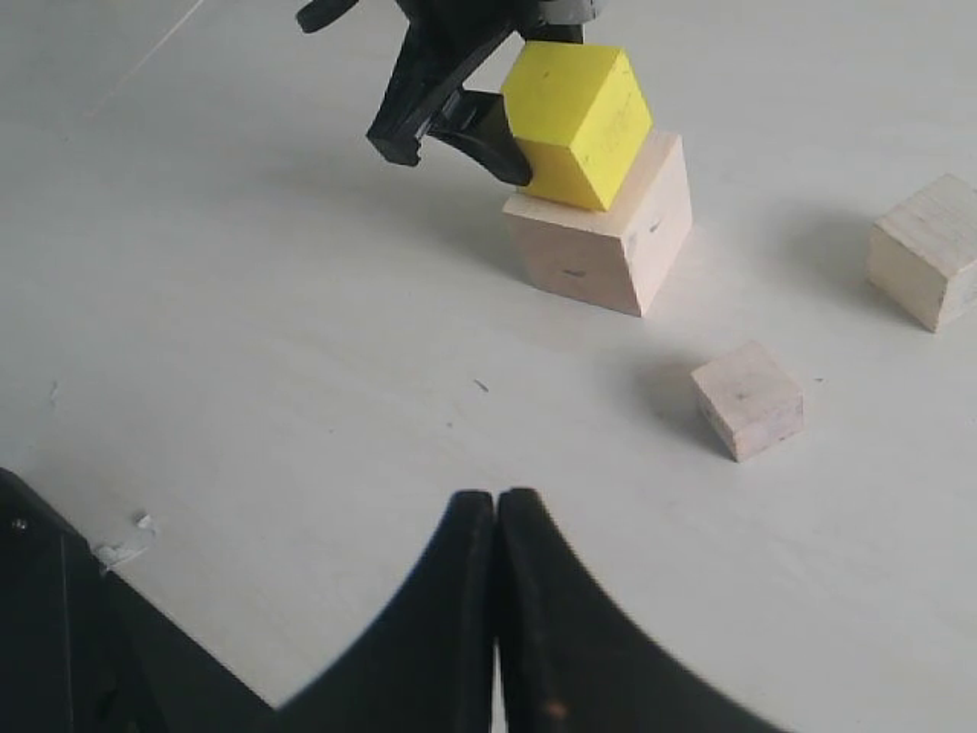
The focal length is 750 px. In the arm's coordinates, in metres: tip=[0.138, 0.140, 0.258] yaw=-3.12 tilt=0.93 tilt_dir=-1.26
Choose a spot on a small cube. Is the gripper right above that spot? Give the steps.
Small cube: pixel (924, 243)
Spot straight below the gripper: (693, 698)
Gap right in the picture ≈ 0.141 m
Gap up in the picture ≈ 0.202 m
Picture right, in the arm's axes = (cos(yaw), sin(yaw)) = (cos(-3.12), sin(-3.12)) = (-1.000, -0.022)
Picture up, in the arm's axes = (-sin(yaw), cos(yaw)) = (0.022, -1.000)
Move = gap right × picture right + gap up × picture up = 0.141 × (-1.000, -0.022) + 0.202 × (0.022, -1.000) = (-0.137, -0.205) m
Target = tip + move = (0.138, 0.140) + (-0.137, -0.205) = (0.001, -0.065) m
Length of the move = √((-0.137)² + (-0.205)²) = 0.247 m
Lined up (within 0.02 m)? 0.247 ≥ 0.02, so no
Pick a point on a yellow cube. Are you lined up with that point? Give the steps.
Yellow cube: pixel (577, 113)
Spot straight below the gripper: (693, 698)
Gap right in the picture ≈ -0.011 m
Gap up in the picture ≈ 0.258 m
Picture right, in the arm's axes = (cos(yaw), sin(yaw)) = (cos(-3.12), sin(-3.12)) = (-1.000, -0.022)
Picture up, in the arm's axes = (-sin(yaw), cos(yaw)) = (0.022, -1.000)
Move = gap right × picture right + gap up × picture up = -0.011 × (-1.000, -0.022) + 0.258 × (0.022, -1.000) = (0.017, -0.258) m
Target = tip + move = (0.138, 0.140) + (0.017, -0.258) = (0.155, -0.118) m
Length of the move = √(0.017² + (-0.258)²) = 0.259 m
Lined up (within 0.02 m)? 0.259 ≥ 0.02, so no
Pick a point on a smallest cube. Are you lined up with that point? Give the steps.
Smallest cube: pixel (751, 400)
Spot straight below the gripper: (693, 698)
Gap right in the picture ≈ 0.049 m
Gap up in the picture ≈ 0.131 m
Picture right, in the arm's axes = (cos(yaw), sin(yaw)) = (cos(-3.12), sin(-3.12)) = (-1.000, -0.022)
Picture up, in the arm's axes = (-sin(yaw), cos(yaw)) = (0.022, -1.000)
Move = gap right × picture right + gap up × picture up = 0.049 × (-1.000, -0.022) + 0.131 × (0.022, -1.000) = (-0.046, -0.132) m
Target = tip + move = (0.138, 0.140) + (-0.046, -0.132) = (0.092, 0.008) m
Length of the move = √((-0.046)² + (-0.132)²) = 0.140 m
Lined up (within 0.02 m)? 0.140 ≥ 0.02, so no
